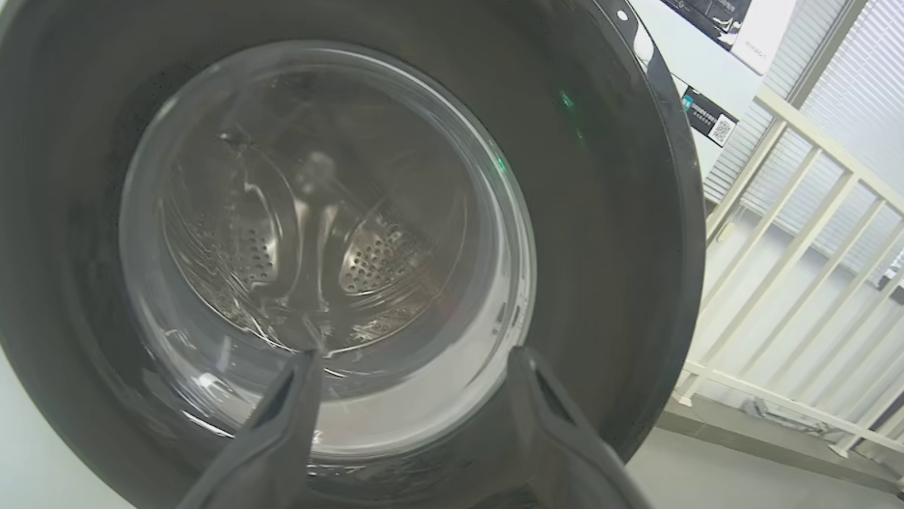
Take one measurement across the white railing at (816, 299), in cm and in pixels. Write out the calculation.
Actual size: about 86.9 cm
Endpoints: (739, 393), (901, 197)
Apparent size = sqrt((901 - 739)^2 + (393 - 197)^2) = 254 px
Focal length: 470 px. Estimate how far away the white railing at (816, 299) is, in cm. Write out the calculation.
Distance from the camera = focal length * actual size / apparent size = 470 * 86.9 / 254 = 160.8 cm
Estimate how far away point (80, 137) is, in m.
0.30
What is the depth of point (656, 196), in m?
0.27
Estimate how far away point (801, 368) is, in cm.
183.1
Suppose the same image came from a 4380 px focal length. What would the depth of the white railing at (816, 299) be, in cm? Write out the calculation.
Distance from the camera = focal length * actual size / apparent size = 4380 * 86.9 / 254 = 1498.5 cm
